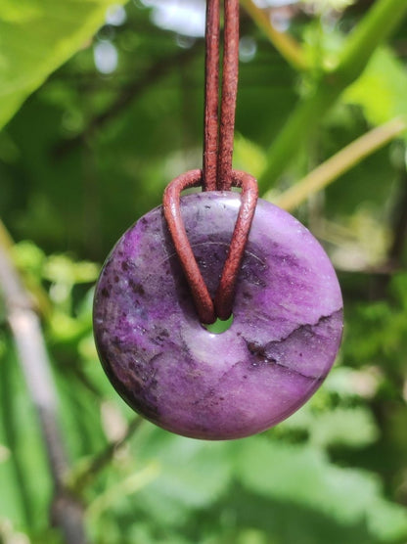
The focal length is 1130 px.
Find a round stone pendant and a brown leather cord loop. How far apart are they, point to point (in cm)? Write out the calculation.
Round stone pendant: pixel (229, 358), depth ~ 16.0 cm
Brown leather cord loop: pixel (184, 243), depth ~ 15.7 cm
Difference across the image ~ 1.7 cm
Depth difference = 16.0 - 15.7 = 0.3 cm
Total distance = sqrt(difference across the image**2 + depth difference**2) = sqrt(1.7**2 + 0.3**2) = 1.7 cm
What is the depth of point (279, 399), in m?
0.16
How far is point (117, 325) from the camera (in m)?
0.16
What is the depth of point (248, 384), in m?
0.16
